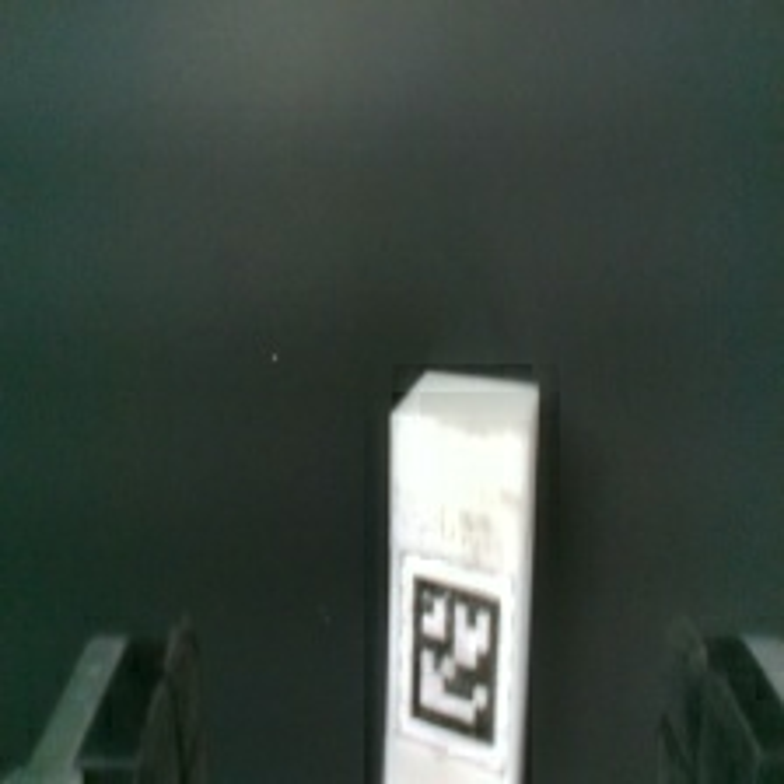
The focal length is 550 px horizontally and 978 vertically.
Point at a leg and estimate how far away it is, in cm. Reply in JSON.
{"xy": [463, 561], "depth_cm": 12.1}
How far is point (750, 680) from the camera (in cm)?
7.1
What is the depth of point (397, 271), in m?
0.149
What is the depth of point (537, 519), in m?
0.145
